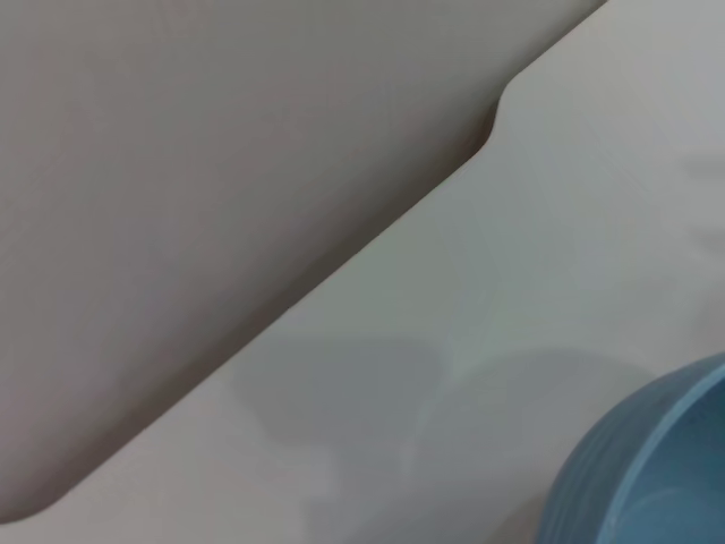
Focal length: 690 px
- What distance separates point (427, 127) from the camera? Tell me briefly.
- About 413mm.
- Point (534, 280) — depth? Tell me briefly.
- Close to 370mm.
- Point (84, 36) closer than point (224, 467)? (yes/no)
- yes
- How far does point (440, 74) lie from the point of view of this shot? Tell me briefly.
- About 386mm.
